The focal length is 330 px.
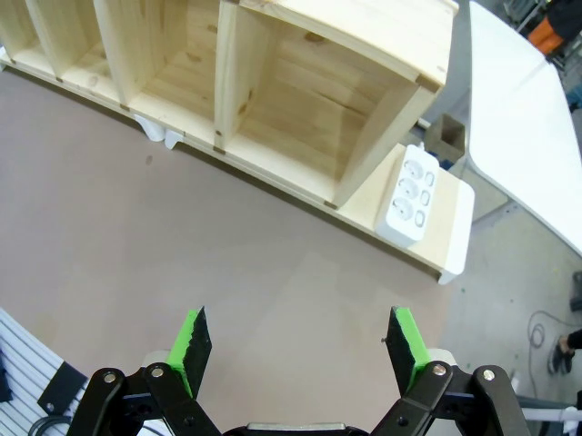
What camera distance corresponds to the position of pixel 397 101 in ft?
1.090

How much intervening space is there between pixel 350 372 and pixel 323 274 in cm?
16.3

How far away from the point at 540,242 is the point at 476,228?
4.707 feet

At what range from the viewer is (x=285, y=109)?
531 millimetres

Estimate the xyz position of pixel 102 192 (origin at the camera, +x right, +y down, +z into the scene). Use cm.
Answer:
(-31.6, -5.7, 48.7)

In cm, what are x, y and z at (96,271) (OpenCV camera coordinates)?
(-29.9, 6.9, 44.3)

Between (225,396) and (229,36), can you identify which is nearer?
(229,36)

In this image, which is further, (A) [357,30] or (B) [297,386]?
(B) [297,386]

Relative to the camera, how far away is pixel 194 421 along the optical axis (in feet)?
0.232

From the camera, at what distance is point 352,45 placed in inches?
9.83

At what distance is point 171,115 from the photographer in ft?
1.589

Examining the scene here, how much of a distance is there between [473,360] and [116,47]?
1909mm

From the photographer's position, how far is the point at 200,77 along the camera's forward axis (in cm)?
52.1

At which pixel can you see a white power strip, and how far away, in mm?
(410,193), 501 mm

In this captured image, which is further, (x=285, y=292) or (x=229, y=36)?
(x=285, y=292)

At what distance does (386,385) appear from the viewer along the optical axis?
0.475m

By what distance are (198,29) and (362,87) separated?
30.9cm

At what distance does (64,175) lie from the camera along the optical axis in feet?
1.574
